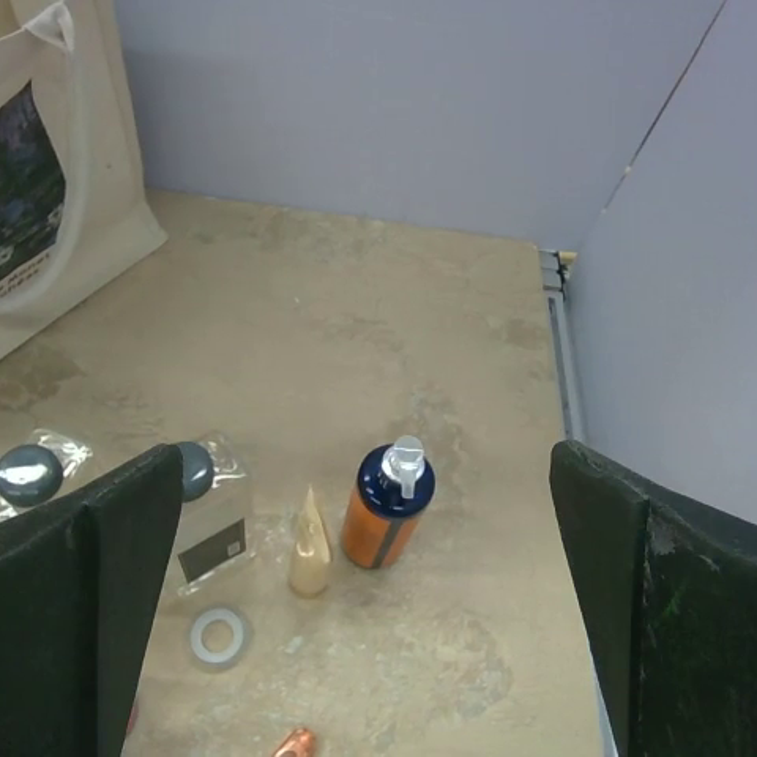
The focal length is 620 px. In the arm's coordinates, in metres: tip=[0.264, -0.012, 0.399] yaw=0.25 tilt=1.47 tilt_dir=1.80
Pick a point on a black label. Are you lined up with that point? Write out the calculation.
Black label: pixel (224, 544)
Where the gripper would land, going straight down: (311, 681)
Error right in the image ≈ -0.069 m
Error up in the image ≈ 0.081 m
Image right, in the arm's axes = (cos(yaw), sin(yaw)) = (cos(0.25), sin(0.25)) = (0.969, 0.247)
Image up, in the arm's axes = (-sin(yaw), cos(yaw)) = (-0.247, 0.969)
Move = error right × image right + error up × image up = -0.069 × (0.969, 0.247) + 0.081 × (-0.247, 0.969) = (-0.087, 0.061) m
Goal = tip + move = (0.264, -0.012) + (-0.087, 0.061) = (0.177, 0.049) m
Length of the move = √((-0.087)² + 0.061²) = 0.106 m
Lined up (within 0.02 m)? 0.106 ≥ 0.02, so no
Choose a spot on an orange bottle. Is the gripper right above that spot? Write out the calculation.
Orange bottle: pixel (396, 481)
Where the gripper would land, going straight down: (311, 681)
Error right in the image ≈ 0.046 m
Error up in the image ≈ 0.101 m
Image right, in the arm's axes = (cos(yaw), sin(yaw)) = (cos(0.25), sin(0.25)) = (0.969, 0.247)
Image up, in the arm's axes = (-sin(yaw), cos(yaw)) = (-0.247, 0.969)
Move = error right × image right + error up × image up = 0.046 × (0.969, 0.247) + 0.101 × (-0.247, 0.969) = (0.020, 0.109) m
Goal = tip + move = (0.264, -0.012) + (0.020, 0.109) = (0.284, 0.097) m
Length of the move = √(0.020² + 0.109²) = 0.111 m
Lined up (within 0.02 m)? 0.111 ≥ 0.02, so no
